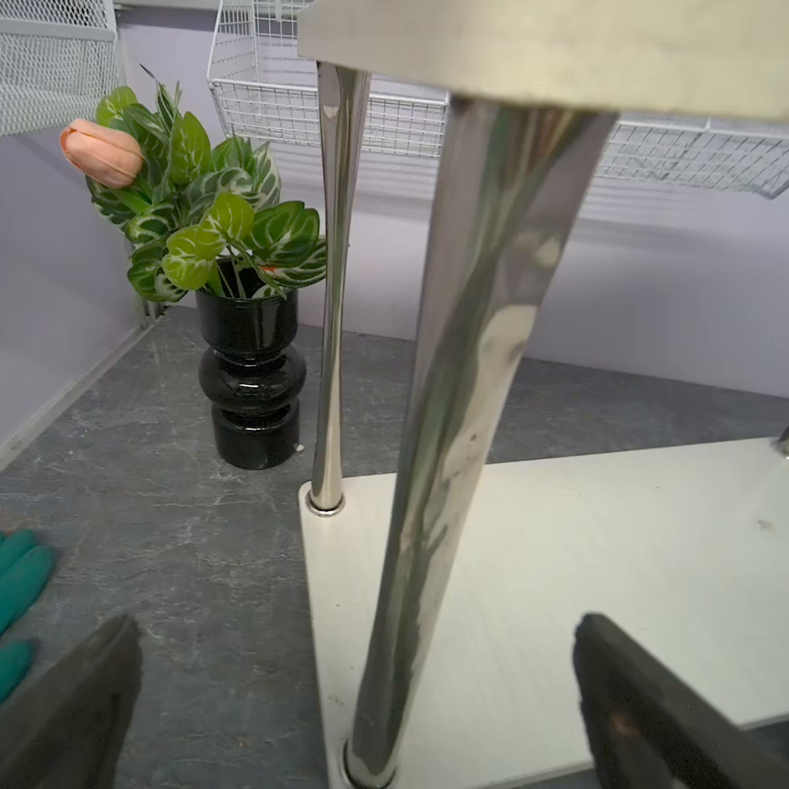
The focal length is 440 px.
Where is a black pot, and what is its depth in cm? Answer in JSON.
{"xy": [249, 365], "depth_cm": 39.8}
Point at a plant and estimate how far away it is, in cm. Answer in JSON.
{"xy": [192, 250], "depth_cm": 24.8}
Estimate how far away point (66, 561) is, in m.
0.36
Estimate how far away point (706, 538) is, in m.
0.34
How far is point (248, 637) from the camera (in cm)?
32.6
